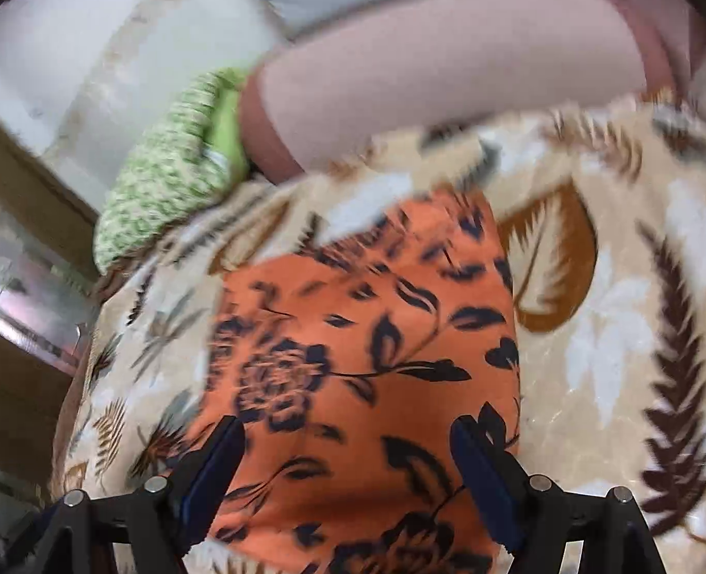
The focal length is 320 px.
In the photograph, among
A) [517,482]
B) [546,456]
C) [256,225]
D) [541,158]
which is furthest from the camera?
[256,225]

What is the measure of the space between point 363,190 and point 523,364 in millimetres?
284

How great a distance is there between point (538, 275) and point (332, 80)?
1.394 feet

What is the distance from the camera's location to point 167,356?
384mm

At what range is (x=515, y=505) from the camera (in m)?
0.058

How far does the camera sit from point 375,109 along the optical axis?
44.5cm

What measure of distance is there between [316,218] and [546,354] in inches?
12.17

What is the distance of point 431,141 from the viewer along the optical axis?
394mm

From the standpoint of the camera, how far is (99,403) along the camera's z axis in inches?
16.86

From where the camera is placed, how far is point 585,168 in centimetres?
24.9

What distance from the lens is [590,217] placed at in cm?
22.1

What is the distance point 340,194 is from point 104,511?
0.406 meters

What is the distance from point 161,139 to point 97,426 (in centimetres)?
56.3

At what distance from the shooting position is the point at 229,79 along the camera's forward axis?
0.601m

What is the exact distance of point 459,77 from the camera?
381mm

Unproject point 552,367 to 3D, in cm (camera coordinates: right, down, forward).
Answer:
(13.4, 4.9, 17.8)

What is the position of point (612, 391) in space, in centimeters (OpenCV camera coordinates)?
(16.9, 6.0, 14.6)

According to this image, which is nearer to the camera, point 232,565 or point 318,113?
point 232,565

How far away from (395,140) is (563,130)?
24.1 cm

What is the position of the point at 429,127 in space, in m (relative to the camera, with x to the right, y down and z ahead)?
(0.114, -0.242, 0.424)

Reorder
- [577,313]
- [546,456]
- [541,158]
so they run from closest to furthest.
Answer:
[546,456] < [577,313] < [541,158]

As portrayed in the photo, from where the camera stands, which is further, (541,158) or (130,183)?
(130,183)

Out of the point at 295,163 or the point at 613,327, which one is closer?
the point at 613,327
